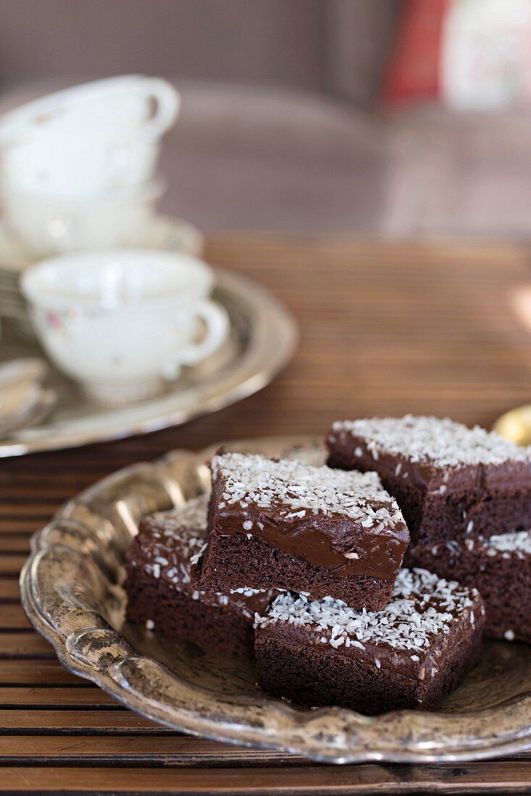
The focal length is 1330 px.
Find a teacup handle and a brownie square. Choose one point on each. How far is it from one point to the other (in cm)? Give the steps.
Teacup handle: at (205, 344), depth ≈ 63.2 cm
Brownie square: at (371, 647), depth ≈ 40.6 cm
Gap across the image ≈ 11.9 cm
Depth gap = 63.2 - 40.6 = 22.6 cm
Distance = sqrt(gap across the image^2 + depth gap^2) = sqrt(11.9^2 + 22.6^2) = 25.5 cm
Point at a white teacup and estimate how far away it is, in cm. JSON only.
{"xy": [124, 318], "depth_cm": 59.1}
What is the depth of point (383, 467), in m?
0.455
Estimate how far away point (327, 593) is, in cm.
41.9
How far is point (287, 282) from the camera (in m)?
0.826
